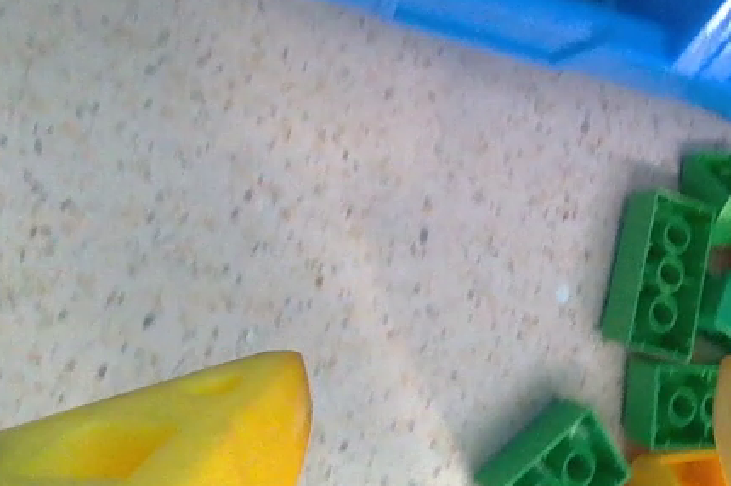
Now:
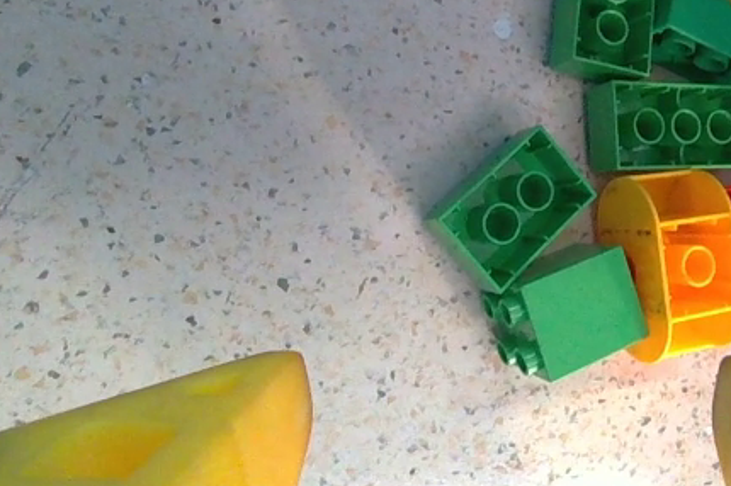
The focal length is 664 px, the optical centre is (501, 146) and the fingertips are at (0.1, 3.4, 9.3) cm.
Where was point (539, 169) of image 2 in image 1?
[584, 449]
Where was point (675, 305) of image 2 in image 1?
out of view
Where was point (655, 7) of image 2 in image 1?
[702, 297]
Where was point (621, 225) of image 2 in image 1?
out of view
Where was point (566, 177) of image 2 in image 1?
[607, 459]
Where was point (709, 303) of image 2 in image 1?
out of view
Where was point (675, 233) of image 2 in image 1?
out of view
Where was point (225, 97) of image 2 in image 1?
[316, 353]
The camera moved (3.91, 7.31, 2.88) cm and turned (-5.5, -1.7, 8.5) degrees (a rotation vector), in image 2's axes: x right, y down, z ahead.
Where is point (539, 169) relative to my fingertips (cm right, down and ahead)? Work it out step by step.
Same point in image 1: (584, 449)
Lens distortion: small
Corrected for the turn = (584, 449) rotated by (5.5, 1.7, -8.5) degrees = (639, 360)
Parallax in y = 360 - 169 = 191 px
Pixels from centre = 360 - 146 = 214 px
Depth = (focal length * move down - pixels from centre * move ahead) / parallax = (664 * 7.31 - 214 * 2.88) / 191 = (4853.84 - 616.32) / 191 = 4237.52 / 191 = 22.2 cm
Right of the camera = (x - centre x) * depth / focal length = (539 - 501) * 22.2 / 664 = 1.3 cm
Down from the camera = (y - centre y) * depth / focal length = (169 - 146) * 22.2 / 664 = 0.8 cm
From the fingertips = (right, down, depth) - fingertips = (1.3, 0.8, 22.2) - (0.1, 3.4, 9.3) = (1.2, -2.6, 12.9) cm
Between the fingers? no
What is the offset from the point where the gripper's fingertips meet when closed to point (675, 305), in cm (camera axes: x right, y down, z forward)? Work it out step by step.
Same point in image 1: out of view, so can't triangulate
Depth ~ 21.3 cm
Right of the camera = (x - centre x) * depth / focal length = (675 - 501) * 21.3 / 664 = 5.6 cm
Down from the camera = (y - centre y) * depth / focal length = (305 - 146) * 21.3 / 664 = 5.1 cm
From the fingertips = (right, down, depth) - fingertips = (5.6, 5.1, 21.3) - (0.1, 3.4, 9.3) = (5.5, 1.7, 12.0) cm
Between the fingers? no
